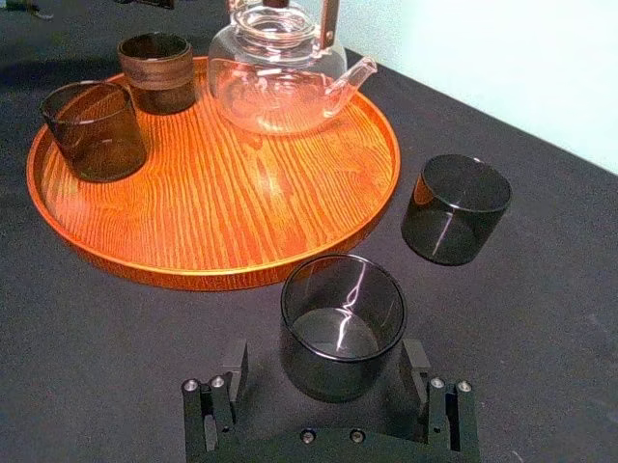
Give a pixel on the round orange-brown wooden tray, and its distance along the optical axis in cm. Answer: 221,259, 27.4cm
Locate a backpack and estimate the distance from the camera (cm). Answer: Backpack not visible
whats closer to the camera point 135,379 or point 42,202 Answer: Point 135,379
